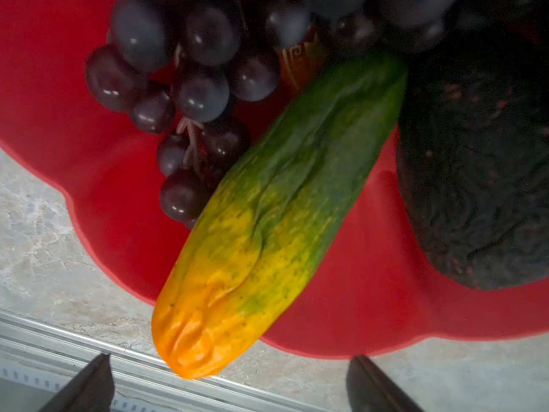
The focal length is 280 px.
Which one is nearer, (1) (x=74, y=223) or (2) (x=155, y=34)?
(2) (x=155, y=34)

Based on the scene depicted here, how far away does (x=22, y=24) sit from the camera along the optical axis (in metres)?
0.075

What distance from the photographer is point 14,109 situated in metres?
0.078

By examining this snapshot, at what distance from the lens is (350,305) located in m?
0.149

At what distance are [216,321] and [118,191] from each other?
65 mm

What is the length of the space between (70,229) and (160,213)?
87 mm

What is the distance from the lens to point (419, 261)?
14.6 centimetres

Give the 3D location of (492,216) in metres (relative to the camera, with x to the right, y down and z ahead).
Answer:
(0.065, 0.003, 0.098)

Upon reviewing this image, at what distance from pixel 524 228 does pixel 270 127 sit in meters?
0.082

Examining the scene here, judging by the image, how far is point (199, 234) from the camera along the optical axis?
0.088m

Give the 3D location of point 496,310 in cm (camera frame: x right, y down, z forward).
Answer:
(9.4, 4.3, 13.9)

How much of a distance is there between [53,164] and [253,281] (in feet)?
0.252

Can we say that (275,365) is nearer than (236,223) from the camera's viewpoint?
No

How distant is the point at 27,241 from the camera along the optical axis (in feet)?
0.545

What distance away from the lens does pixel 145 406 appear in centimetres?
29.9

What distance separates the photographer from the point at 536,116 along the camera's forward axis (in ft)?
0.296

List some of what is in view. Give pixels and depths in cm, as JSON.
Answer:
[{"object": "red plate", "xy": [1, 67], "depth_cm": 7.4}, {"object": "long green-orange fruit", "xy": [285, 202], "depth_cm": 8.6}]
